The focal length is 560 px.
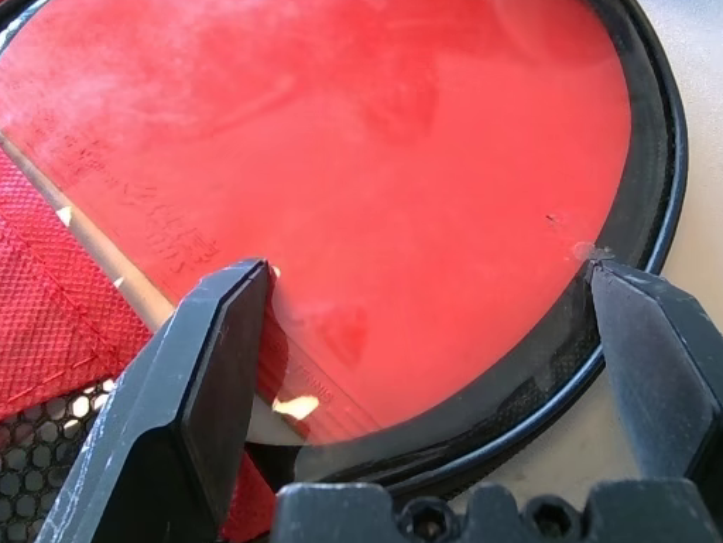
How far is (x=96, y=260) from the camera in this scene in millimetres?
123

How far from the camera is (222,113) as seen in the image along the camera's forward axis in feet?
0.447

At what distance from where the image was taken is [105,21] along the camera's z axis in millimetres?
149

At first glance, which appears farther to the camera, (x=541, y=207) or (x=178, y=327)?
(x=541, y=207)

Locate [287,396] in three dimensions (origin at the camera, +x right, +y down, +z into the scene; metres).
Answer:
(-0.015, 0.025, 0.113)

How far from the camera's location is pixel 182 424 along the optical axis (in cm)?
7.6

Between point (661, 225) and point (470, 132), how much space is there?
0.050 m

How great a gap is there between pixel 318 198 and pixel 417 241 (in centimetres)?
2.5

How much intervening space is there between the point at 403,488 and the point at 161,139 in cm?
9.6

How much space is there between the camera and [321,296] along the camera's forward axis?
0.120 metres

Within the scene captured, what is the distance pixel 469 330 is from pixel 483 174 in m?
0.038

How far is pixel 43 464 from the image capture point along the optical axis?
10.0 centimetres

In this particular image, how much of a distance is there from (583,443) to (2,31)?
0.184 meters

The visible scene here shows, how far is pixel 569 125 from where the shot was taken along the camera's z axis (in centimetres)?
13.4

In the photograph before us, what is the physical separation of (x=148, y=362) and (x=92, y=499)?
0.023 metres

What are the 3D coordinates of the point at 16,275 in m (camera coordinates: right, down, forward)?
(-0.068, 0.001, 0.113)

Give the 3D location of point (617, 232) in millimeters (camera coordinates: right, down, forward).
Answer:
(59, -9, 124)

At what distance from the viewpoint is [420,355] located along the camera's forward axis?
0.115 m

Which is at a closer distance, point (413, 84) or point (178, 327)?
point (178, 327)

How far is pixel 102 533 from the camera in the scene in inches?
2.51
